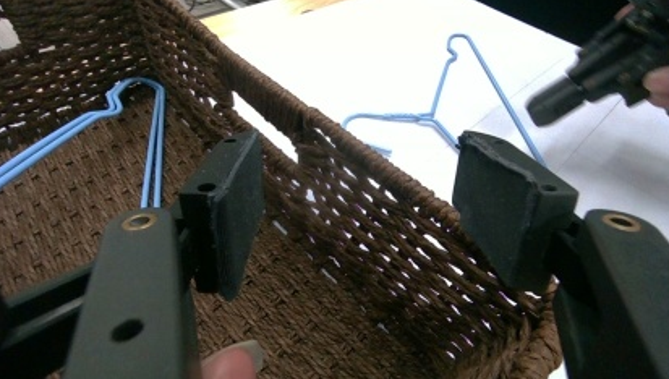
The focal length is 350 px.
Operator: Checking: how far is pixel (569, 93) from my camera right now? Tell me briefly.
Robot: It's 0.294 meters away.
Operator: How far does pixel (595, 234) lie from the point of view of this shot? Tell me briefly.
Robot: 0.070 meters, roughly.
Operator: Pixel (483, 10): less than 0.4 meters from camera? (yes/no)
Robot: no
